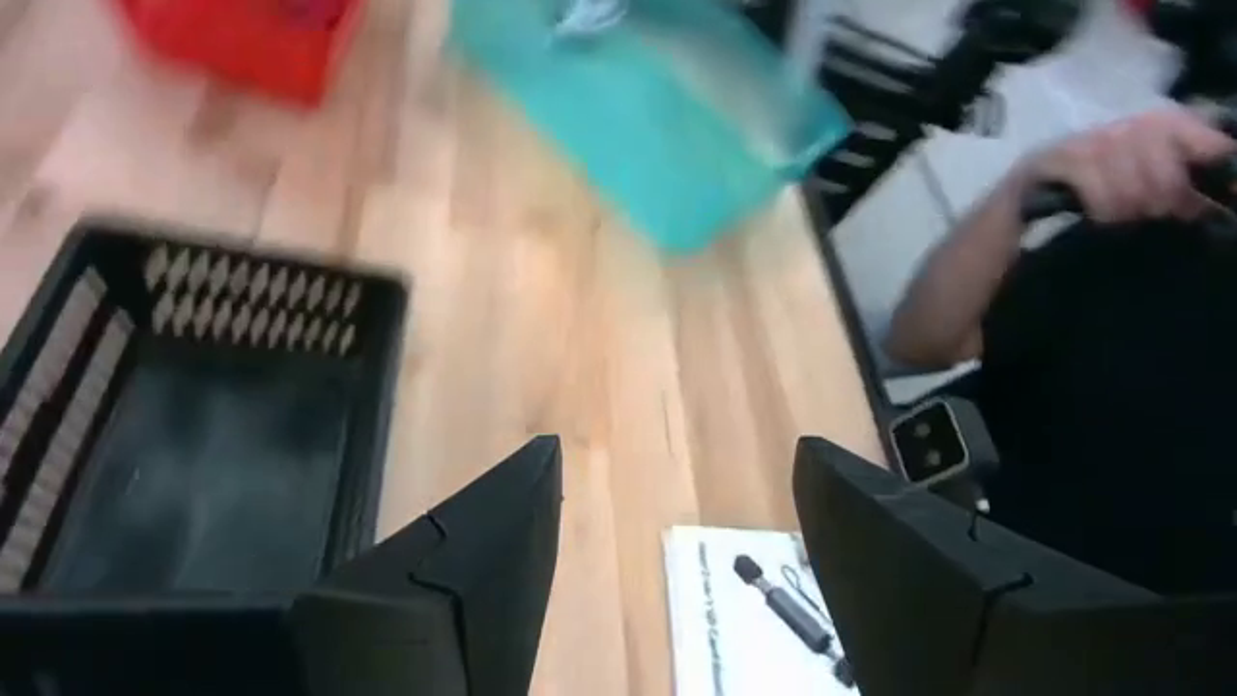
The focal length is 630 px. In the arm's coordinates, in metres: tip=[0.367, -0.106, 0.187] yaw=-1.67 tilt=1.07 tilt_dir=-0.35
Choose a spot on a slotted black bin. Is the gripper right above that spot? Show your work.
Slotted black bin: pixel (200, 358)
Going straight down, the gripper lands at: (458, 667)
Offset right in the image ≈ -0.125 m
Offset up in the image ≈ 0.102 m
Image right, in the arm's axes = (cos(yaw), sin(yaw)) = (cos(-1.67), sin(-1.67)) = (-0.099, -0.995)
Image up, in the arm's axes = (-sin(yaw), cos(yaw)) = (0.995, -0.099)
Move = offset right · image right + offset up · image up = -0.125 · (-0.099, -0.995) + 0.102 · (0.995, -0.099) = (0.114, 0.114) m
Goal = tip + move = (0.367, -0.106) + (0.114, 0.114) = (0.481, 0.008) m
Length of the move = √(0.114² + 0.114²) = 0.161 m
Lined up (within 0.02 m)? 0.161 ≥ 0.02, so no
